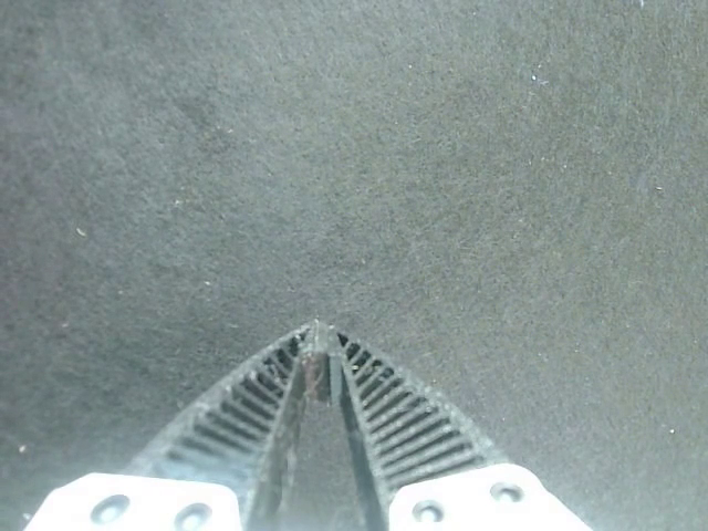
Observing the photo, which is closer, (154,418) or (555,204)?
(154,418)

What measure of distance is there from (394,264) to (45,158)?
0.106 meters

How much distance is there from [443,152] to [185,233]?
91mm

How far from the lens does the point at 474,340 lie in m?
0.166

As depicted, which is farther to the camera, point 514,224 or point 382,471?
point 514,224

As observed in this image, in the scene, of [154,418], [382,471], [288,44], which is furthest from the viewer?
[288,44]

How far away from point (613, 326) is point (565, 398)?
0.109 ft

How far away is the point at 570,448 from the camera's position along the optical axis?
0.170 meters

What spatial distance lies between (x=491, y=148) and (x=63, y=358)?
15.1 centimetres

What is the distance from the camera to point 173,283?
143mm

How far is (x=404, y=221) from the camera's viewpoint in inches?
6.56

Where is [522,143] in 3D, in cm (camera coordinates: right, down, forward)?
(6.4, -4.2, 18.6)

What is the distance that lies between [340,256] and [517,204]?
6.9cm

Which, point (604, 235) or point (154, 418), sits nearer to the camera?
point (154, 418)

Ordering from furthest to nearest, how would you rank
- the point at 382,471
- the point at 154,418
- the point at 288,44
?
the point at 288,44 > the point at 154,418 > the point at 382,471

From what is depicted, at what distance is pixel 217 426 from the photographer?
0.094 metres

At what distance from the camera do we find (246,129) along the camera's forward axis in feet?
0.519

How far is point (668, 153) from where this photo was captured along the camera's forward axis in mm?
203

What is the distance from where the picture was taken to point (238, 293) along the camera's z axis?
5.81 inches

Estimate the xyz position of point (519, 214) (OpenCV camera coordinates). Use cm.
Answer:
(6.1, -1.6, 18.0)

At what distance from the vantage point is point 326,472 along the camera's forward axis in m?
0.144

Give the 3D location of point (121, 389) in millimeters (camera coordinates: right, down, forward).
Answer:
(-61, 35, 135)

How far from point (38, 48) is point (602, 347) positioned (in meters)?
0.206
